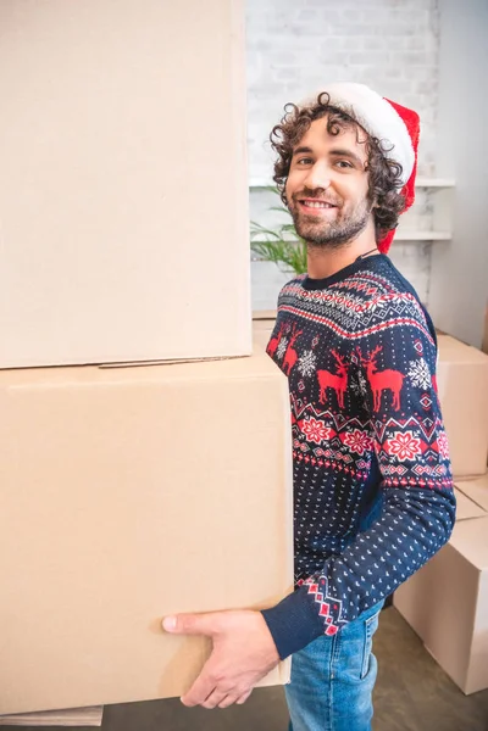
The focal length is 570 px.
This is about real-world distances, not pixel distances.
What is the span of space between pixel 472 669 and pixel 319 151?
1.43m

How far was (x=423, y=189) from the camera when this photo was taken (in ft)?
8.50

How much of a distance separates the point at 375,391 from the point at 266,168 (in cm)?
196

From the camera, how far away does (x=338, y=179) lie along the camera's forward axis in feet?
2.96

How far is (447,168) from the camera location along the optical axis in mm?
2453

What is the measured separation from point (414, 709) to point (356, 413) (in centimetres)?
117

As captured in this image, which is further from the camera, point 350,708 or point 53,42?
point 350,708

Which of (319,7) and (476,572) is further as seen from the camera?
(319,7)

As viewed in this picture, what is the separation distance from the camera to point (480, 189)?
2193mm

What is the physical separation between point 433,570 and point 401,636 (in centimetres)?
29

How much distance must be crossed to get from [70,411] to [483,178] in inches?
81.8

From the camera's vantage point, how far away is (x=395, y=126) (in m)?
0.94

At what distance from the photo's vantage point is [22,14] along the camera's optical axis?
52 centimetres

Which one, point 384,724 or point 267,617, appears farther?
point 384,724

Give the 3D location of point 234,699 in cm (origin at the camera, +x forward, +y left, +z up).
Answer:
(66, 1, -39)

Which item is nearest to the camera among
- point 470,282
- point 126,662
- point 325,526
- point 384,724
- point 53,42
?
point 53,42

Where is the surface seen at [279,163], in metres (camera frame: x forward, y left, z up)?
(1.18, -0.07, 0.42)

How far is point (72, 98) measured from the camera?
21.0 inches

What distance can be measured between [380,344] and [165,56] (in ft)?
1.31

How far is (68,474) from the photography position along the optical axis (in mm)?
574

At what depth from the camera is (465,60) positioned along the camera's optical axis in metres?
2.22

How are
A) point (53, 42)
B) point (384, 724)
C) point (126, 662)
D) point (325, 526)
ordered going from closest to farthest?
point (53, 42)
point (126, 662)
point (325, 526)
point (384, 724)

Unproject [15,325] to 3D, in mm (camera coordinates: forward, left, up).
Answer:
(585, 235, 41)
